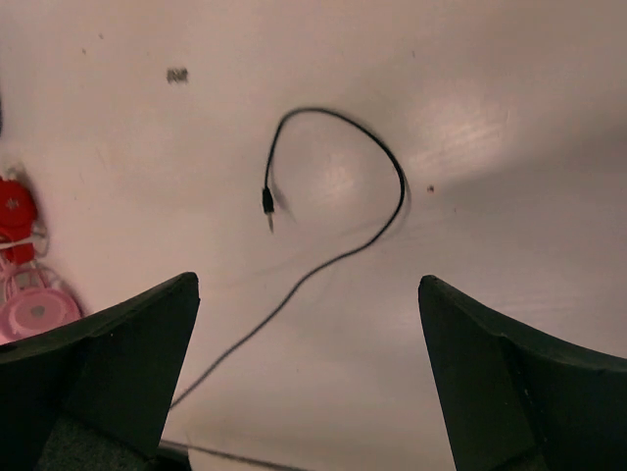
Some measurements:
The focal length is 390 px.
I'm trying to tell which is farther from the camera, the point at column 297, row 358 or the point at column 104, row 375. point at column 297, row 358
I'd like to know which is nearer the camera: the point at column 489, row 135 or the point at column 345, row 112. point at column 489, row 135
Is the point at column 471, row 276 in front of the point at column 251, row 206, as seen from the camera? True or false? True
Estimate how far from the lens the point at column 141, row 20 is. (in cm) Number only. 33.3
